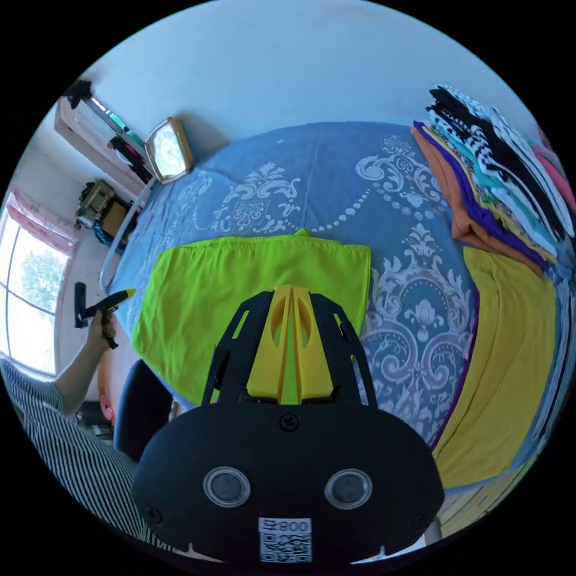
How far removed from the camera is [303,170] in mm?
611

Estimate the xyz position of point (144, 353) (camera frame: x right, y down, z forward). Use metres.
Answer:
(-0.698, 0.288, 0.603)

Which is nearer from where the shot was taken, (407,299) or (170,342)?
(407,299)

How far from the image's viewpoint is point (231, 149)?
3.071 feet

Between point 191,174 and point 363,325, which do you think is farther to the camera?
point 191,174

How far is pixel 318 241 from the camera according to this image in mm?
452

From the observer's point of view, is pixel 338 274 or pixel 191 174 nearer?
pixel 338 274

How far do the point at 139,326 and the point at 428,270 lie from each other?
4.036ft

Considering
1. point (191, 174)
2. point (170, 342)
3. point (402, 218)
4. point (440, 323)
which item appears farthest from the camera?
point (191, 174)

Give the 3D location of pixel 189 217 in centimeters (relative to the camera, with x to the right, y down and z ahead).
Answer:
(-59.2, -44.5, 83.3)

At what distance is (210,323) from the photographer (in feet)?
1.724

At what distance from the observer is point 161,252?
2.576ft

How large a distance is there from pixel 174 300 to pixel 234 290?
33.8 centimetres

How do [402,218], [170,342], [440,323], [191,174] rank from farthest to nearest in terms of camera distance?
[191,174] → [170,342] → [402,218] → [440,323]

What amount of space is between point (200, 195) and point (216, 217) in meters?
0.344

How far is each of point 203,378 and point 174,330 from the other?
0.813ft

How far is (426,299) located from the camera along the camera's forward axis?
0.339m

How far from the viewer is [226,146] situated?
1.001m

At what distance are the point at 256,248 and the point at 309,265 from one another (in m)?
0.206

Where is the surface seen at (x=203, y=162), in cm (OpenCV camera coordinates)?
(-72.9, -110.0, 105.4)

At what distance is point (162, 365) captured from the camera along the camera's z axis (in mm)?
551

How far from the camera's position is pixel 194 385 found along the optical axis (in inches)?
18.74

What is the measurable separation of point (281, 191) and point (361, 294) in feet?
1.703
